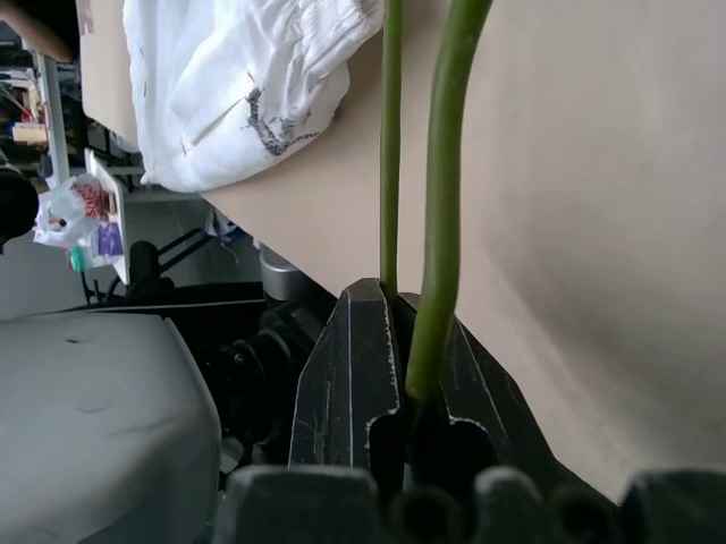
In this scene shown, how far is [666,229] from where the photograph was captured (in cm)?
8.9

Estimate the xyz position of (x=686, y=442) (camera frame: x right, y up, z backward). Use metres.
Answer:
(0.068, -0.036, -0.092)

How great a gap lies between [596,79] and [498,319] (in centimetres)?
6.3

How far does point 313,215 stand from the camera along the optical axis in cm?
19.1

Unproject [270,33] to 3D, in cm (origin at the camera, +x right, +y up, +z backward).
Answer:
(-3.0, 8.2, -15.4)

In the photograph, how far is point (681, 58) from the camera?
0.273 ft

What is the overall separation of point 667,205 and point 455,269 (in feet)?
0.196

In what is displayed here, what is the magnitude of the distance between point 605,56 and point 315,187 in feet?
0.380

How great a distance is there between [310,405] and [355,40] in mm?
104

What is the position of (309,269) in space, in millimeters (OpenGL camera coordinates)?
(-22, 0, -201)

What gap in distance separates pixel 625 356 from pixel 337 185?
0.113 meters

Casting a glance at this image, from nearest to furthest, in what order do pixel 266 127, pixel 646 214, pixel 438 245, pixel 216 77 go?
1. pixel 438 245
2. pixel 646 214
3. pixel 266 127
4. pixel 216 77

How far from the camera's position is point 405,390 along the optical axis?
64 millimetres

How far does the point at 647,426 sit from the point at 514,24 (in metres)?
0.097

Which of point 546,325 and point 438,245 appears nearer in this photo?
point 438,245

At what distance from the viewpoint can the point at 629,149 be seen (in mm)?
92

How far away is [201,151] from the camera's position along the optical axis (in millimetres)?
254

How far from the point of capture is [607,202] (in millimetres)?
97

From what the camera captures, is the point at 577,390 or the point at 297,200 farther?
the point at 297,200

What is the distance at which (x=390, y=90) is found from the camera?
96 millimetres

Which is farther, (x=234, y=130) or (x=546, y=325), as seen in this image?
(x=234, y=130)

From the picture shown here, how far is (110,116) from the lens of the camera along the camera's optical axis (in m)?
0.474

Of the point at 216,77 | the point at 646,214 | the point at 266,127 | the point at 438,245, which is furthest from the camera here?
the point at 216,77
